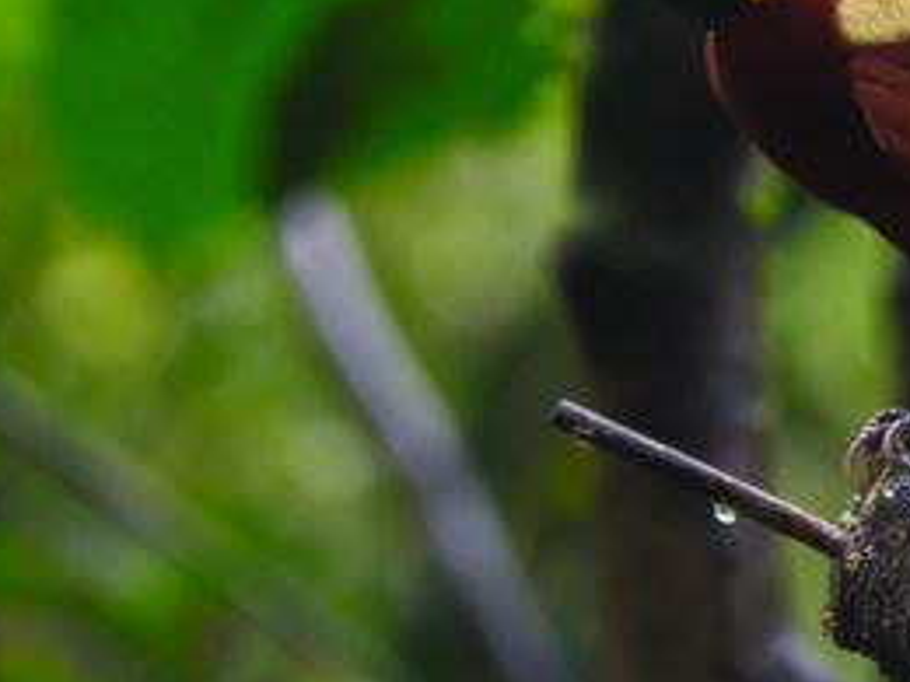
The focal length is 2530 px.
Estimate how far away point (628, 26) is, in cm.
74.8
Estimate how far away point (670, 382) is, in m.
0.761
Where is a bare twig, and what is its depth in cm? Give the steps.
Pixel: (701, 480)
Opposite edges: (554, 407), (845, 547)
Size in the image = √((845 - 554)² + (547 - 407)²) = 323 px
Real size ≈ 6.1 cm
Distance from the camera = focal length × real size / size in the image = 2530 × 6.1 / 323 = 47.8 cm
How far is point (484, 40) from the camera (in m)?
0.940
